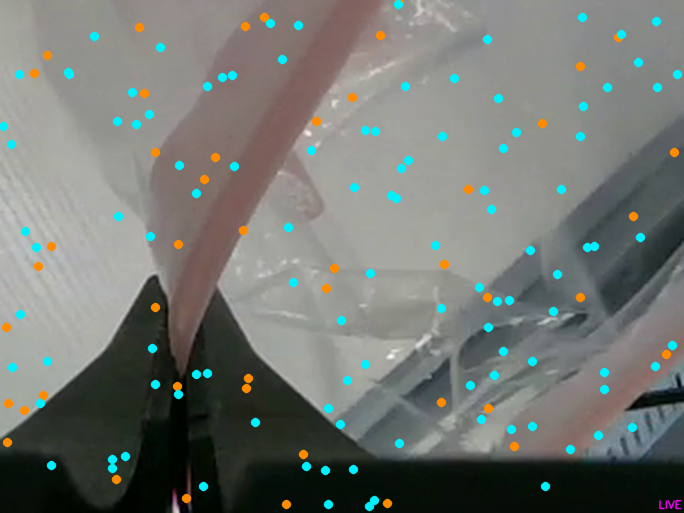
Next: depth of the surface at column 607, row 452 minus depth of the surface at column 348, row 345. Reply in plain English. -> I'd say 132 mm.
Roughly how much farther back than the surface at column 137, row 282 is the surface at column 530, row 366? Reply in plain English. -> I'd say 147 mm.
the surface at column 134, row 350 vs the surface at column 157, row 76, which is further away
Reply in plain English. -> The farther one is the surface at column 157, row 76.
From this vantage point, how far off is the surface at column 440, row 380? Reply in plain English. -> Maybe 436 mm.
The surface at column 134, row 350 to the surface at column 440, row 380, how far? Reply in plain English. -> I'd say 340 mm.
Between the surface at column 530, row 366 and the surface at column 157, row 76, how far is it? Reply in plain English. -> Straight line: 255 mm.
